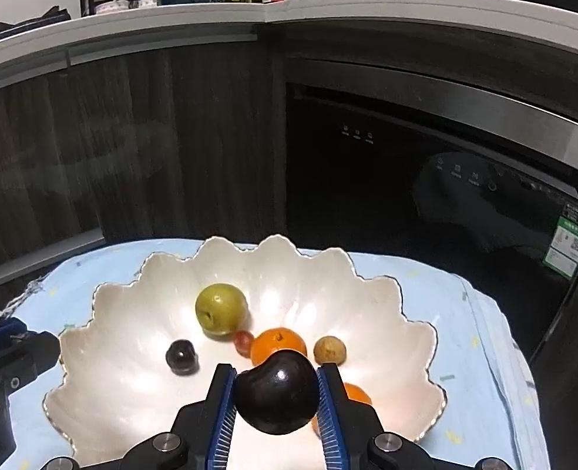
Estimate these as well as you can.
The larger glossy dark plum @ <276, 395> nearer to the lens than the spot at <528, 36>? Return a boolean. true
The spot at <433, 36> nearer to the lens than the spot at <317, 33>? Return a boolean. true
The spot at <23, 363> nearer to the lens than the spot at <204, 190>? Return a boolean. true
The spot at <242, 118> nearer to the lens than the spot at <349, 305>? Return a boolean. false
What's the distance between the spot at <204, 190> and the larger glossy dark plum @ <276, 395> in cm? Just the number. 65.8
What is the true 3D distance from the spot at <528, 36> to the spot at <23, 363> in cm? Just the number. 47.5
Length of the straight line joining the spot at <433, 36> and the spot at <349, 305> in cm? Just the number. 36.0
